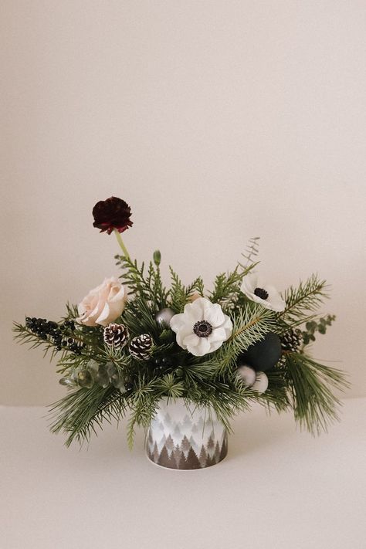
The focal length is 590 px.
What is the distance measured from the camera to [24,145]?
118 centimetres

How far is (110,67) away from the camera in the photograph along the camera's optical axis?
1.19m

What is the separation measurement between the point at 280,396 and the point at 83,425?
0.97 ft

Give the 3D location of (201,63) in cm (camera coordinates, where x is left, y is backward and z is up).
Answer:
(-4, -120, 43)

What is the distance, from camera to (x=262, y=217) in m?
1.23

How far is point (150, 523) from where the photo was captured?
0.77m

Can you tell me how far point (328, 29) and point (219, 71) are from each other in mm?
237

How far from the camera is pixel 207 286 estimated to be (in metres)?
1.22

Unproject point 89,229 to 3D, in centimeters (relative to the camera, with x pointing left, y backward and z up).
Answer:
(19, -120, 9)

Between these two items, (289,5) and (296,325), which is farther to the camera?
(289,5)

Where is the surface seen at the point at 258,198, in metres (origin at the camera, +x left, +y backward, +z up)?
(-0.16, -1.23, 0.16)

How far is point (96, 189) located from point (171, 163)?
0.16 m

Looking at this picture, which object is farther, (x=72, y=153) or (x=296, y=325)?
(x=72, y=153)

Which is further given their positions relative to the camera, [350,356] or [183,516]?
[350,356]

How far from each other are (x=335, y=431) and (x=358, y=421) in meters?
0.08

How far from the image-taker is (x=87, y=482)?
2.88ft

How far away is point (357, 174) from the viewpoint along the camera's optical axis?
1232 mm

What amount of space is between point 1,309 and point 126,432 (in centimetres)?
36

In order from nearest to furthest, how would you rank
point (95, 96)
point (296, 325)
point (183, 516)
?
1. point (183, 516)
2. point (296, 325)
3. point (95, 96)

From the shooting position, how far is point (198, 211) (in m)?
1.22

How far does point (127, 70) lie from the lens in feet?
3.90

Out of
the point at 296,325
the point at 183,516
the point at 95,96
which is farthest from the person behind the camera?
the point at 95,96

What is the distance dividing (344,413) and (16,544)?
27.0 inches
